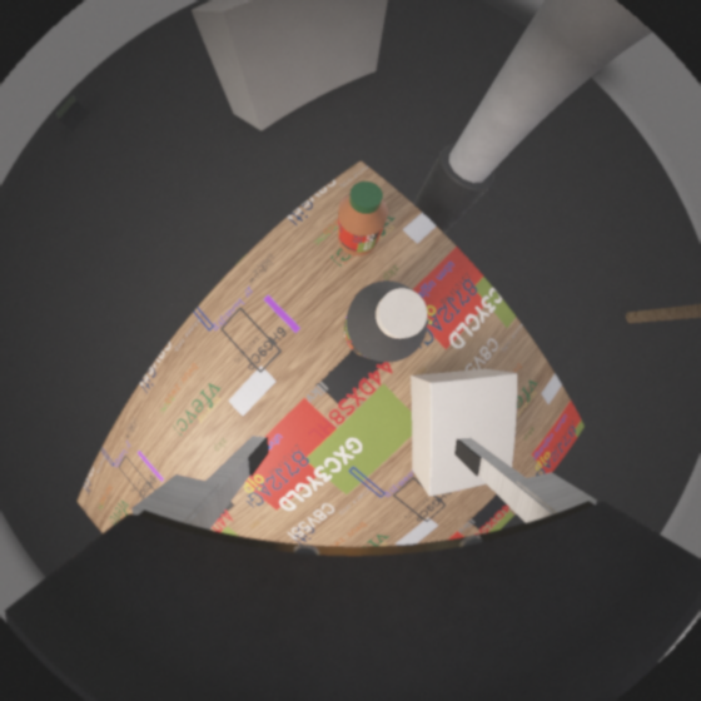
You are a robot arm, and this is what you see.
Q: Depth of the bottle @ x=393, y=318 from the viewer?
[A] 0.267 m
[B] 0.161 m
A: [B]
Q: The point at x=577, y=160 or the box @ x=460, y=417, which one's closer?
[A] the point at x=577, y=160
[B] the box @ x=460, y=417
A: [B]
Q: Could you tell me how far apart the bottle @ x=393, y=318 and the point at x=279, y=505 really are?
[A] 0.097 m
[B] 0.303 m
[C] 0.171 m
A: [B]
Q: Looking at this photo, would you say the point at x=354, y=188 is nearer to the camera than the point at x=525, y=343?
[A] Yes
[B] No
A: [A]
